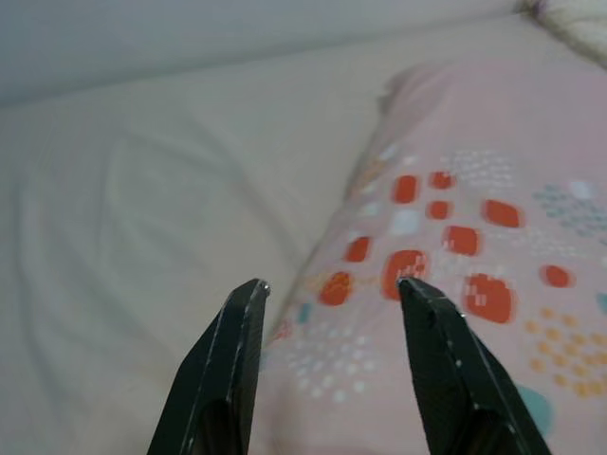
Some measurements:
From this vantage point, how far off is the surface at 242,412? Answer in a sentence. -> From the lens, the surface at 242,412 is about 7.7 centimeters away.
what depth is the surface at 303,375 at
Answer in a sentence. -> Looking through the camera, the surface at 303,375 is about 26.8 centimeters away.
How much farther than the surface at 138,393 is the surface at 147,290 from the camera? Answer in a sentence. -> The range offset of the surface at 147,290 beyond the surface at 138,393 is 7.6 centimeters.
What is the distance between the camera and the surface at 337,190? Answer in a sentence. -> The range from the camera to the surface at 337,190 is 54.3 centimeters.
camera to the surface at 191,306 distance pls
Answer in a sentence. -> The camera sees the surface at 191,306 at a depth of 44.4 centimeters.
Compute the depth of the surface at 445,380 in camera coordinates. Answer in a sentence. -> Along the camera's viewing axis, the surface at 445,380 is 7.7 centimeters out.
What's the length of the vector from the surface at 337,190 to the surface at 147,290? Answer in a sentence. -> Going straight from the surface at 337,190 to the surface at 147,290 covers 27.9 centimeters.
